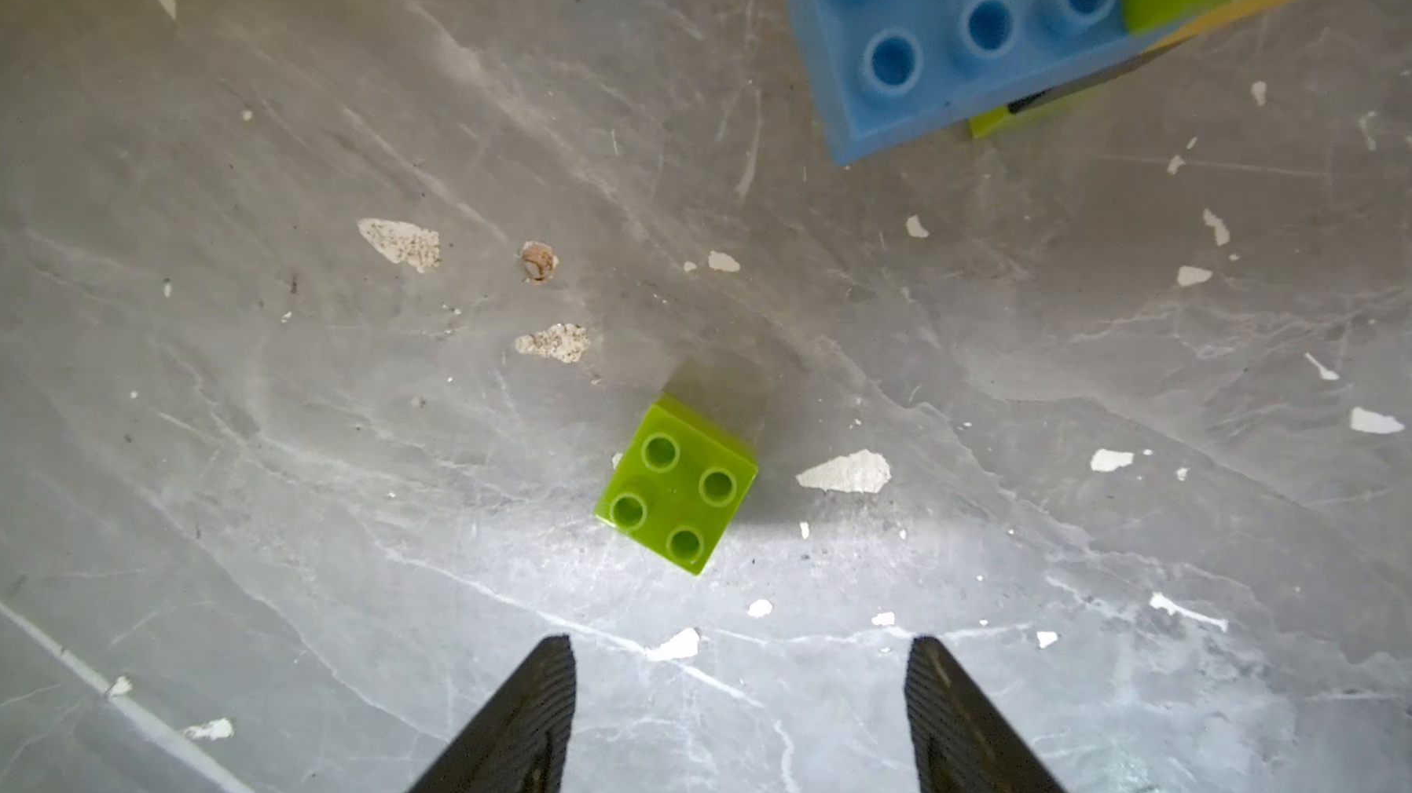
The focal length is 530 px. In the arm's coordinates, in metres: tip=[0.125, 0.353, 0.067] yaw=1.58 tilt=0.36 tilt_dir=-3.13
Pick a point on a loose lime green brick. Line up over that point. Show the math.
Loose lime green brick: pixel (677, 484)
Going straight down, the gripper lands at: (737, 523)
Error right in the picture ≈ -0.015 m
Error up in the picture ≈ 0.017 m
Picture right, in the arm's axes = (cos(yaw), sin(yaw)) = (cos(1.58), sin(1.58)) = (-0.009, 1.000)
Picture up, in the arm's axes = (-sin(yaw), cos(yaw)) = (-1.000, -0.009)
Move = error right * picture right + error up * picture up = -0.015 * (-0.009, 1.000) + 0.017 * (-1.000, -0.009) = (-0.017, -0.015) m
New position = tip + move = (0.125, 0.353) + (-0.017, -0.015) = (0.108, 0.338) m
Length of the move = sqrt((-0.017)^2 + (-0.015)^2) = 0.023 m
Lined up before moving (within 0.02 m)? 0.023 >= 0.02, so no
